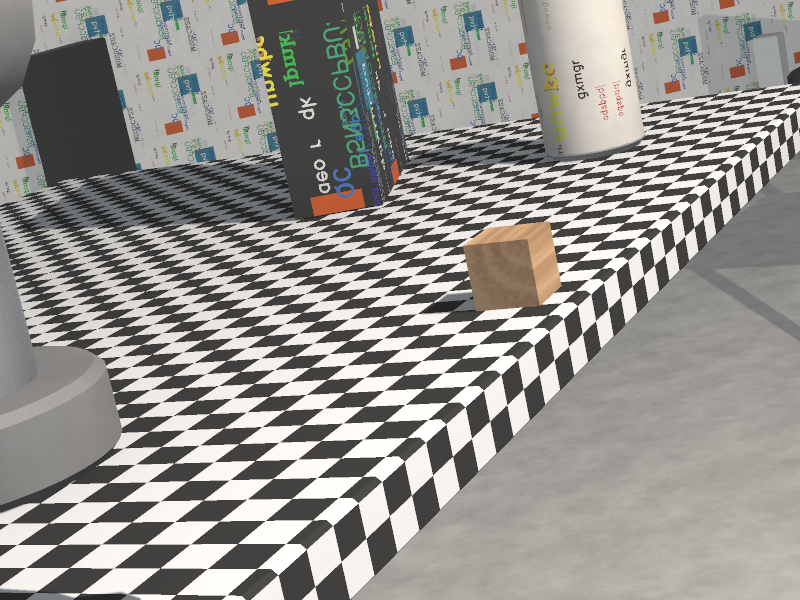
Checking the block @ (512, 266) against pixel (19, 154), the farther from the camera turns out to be pixel (19, 154).
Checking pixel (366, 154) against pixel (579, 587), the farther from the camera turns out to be pixel (579, 587).
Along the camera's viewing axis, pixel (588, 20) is 105.1 cm out.
